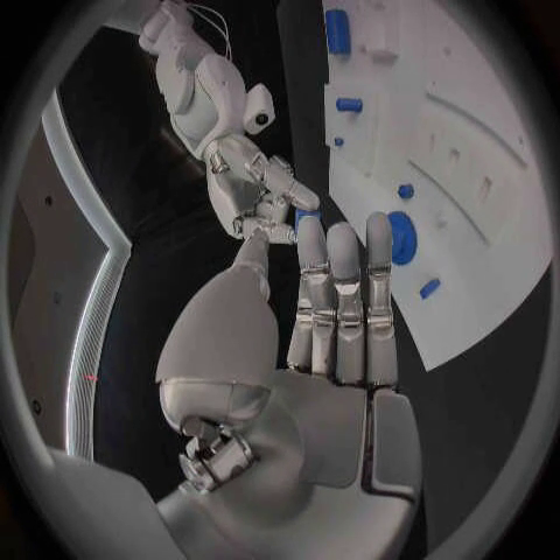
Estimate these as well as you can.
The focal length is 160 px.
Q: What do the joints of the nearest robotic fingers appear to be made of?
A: Shiny, silver-coloured metal.
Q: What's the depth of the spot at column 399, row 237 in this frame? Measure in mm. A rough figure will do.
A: 170
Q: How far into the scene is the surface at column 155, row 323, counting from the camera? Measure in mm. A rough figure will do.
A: 776
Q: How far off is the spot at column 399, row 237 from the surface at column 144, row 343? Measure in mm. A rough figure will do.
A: 1177
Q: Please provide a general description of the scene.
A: A grey robotic hand with metallic joints fills the foreground, and a second robotic arm and hand reach in from the top. To the right is a pale board bearing several blue parts, set against a dark surface. The view is rounded and darkened at its edges, as though taken through a wide-angle lens.
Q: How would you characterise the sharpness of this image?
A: The image is somewhat soft, with fine details lacking crispness.
